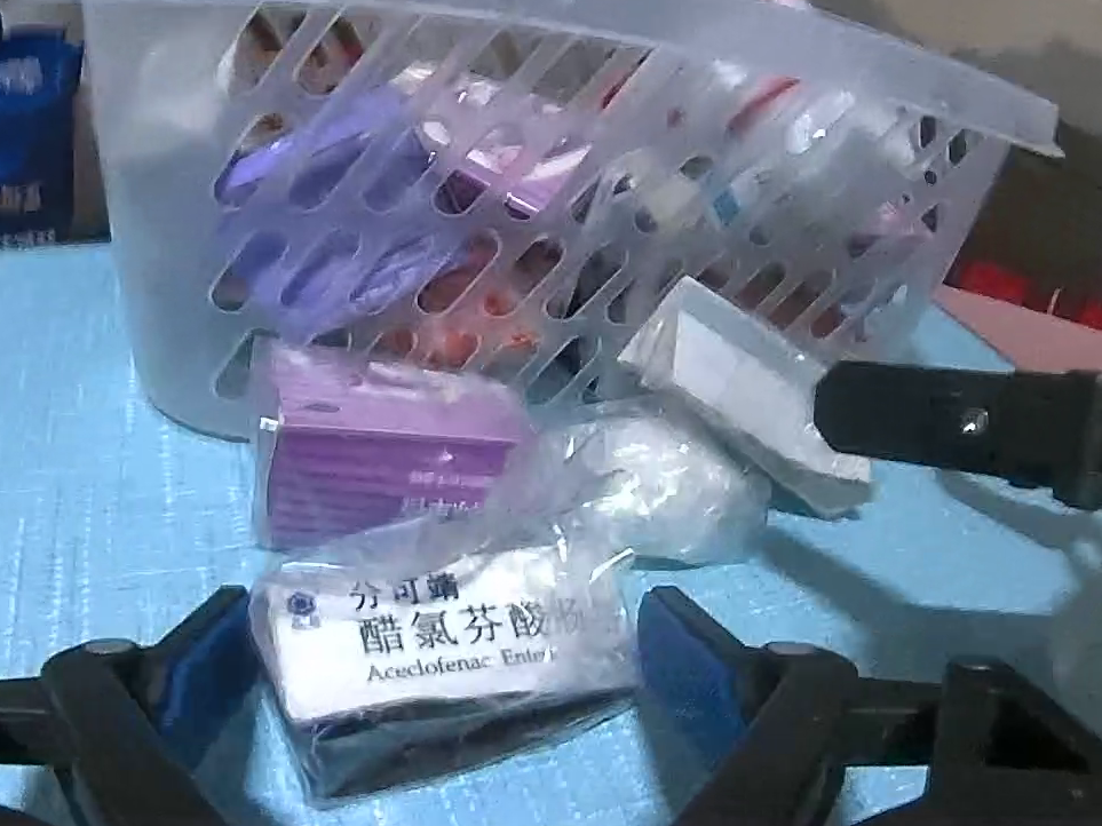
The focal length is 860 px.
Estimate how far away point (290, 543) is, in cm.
19.2
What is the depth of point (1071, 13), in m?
0.725
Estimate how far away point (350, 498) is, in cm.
18.6
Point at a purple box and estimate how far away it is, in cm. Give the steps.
Position in the image: (362, 445)
Opposite edges: (258, 446), (524, 440)
Span in pixels = sqrt((524 - 258)**2 + (446 - 440)**2) = 266 px
Real span ~ 5.7 cm
Depth = focal length * real span / span in pixels = 860 * 5.7 / 266 = 18.4 cm
